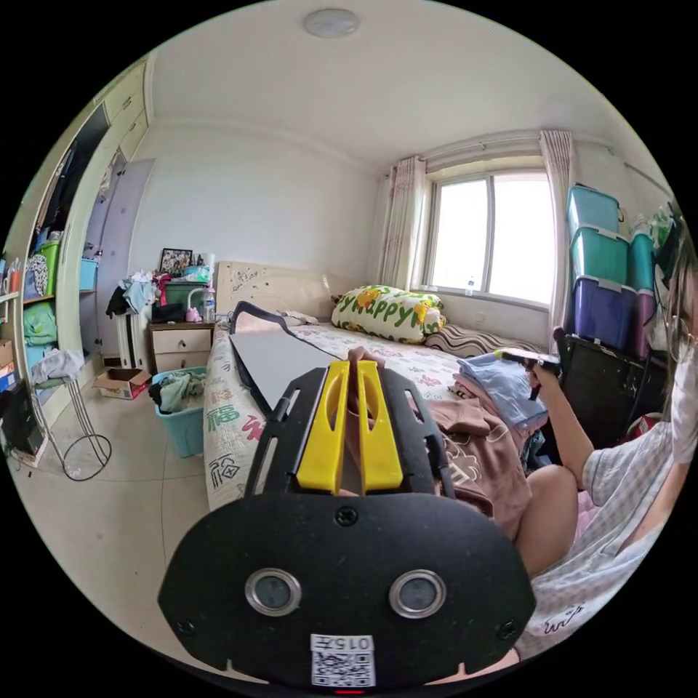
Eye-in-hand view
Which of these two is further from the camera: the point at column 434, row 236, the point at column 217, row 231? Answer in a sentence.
Depth comparison of the point at column 434, row 236 and the point at column 217, row 231: the farther is the point at column 434, row 236.

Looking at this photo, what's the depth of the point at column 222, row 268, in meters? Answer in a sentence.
The photo places the point at column 222, row 268 at a depth of 1.68 m.

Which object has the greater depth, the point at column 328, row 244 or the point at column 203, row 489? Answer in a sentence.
Of the point at column 328, row 244 and the point at column 203, row 489, the camera is farther from the point at column 328, row 244.

